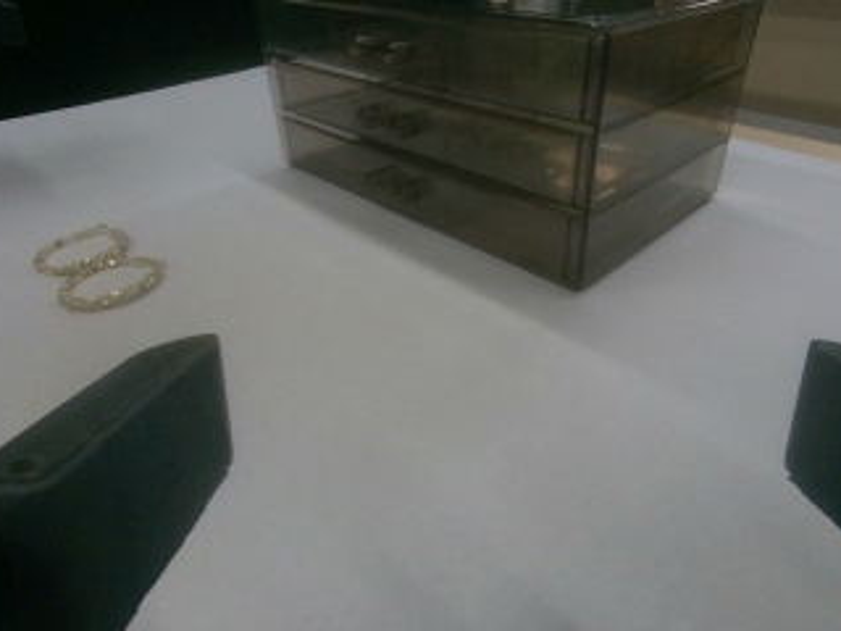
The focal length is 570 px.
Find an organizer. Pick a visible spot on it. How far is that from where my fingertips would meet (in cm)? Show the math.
Where the fingertips would meet: pixel (498, 349), depth ~ 11.2 cm
Organizer: pixel (503, 119), depth ~ 23.6 cm
Ahead = object depth - fingertip depth = 23.6 - 11.2 = 12.4 cm
Right of the fingertips ~ 1.2 cm
Down from the fingertips ~ -8.8 cm
Distance = sqrt(ahead**2 + right**2 + down**2) = sqrt(12.4**2 + 1.2**2 + (-8.8)**2) = 15.3 cm
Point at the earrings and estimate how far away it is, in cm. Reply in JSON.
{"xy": [98, 269], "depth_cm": 27.6}
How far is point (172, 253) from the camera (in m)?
0.289
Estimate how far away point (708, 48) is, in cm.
24.3
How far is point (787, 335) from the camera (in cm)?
22.5
